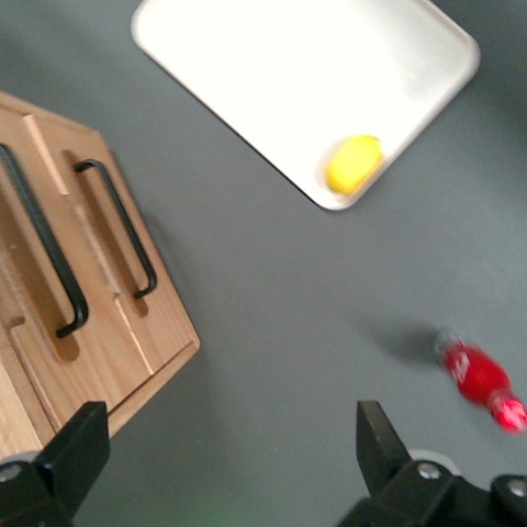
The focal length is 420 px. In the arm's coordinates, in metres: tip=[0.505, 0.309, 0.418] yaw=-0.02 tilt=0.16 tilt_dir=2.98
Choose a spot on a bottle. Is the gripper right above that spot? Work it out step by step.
Bottle: pixel (481, 381)
Spot straight below the gripper: (297, 268)
Offset right in the image ≈ 0.195 m
Offset up in the image ≈ -0.100 m
Image right, in the arm's axes = (cos(yaw), sin(yaw)) = (cos(-0.02), sin(-0.02)) = (1.000, -0.020)
Image up, in the arm's axes = (-sin(yaw), cos(yaw)) = (0.020, 1.000)
Move = offset right · image right + offset up · image up = 0.195 · (1.000, -0.020) + (-0.100) · (0.020, 1.000) = (0.193, -0.104) m
Goal = tip + move = (0.505, 0.309) + (0.193, -0.104) = (0.698, 0.205) m
Distance to move = √(0.193² + (-0.104)²) = 0.219 m
Lined up (within 0.02 m)? 0.219 ≥ 0.02, so no
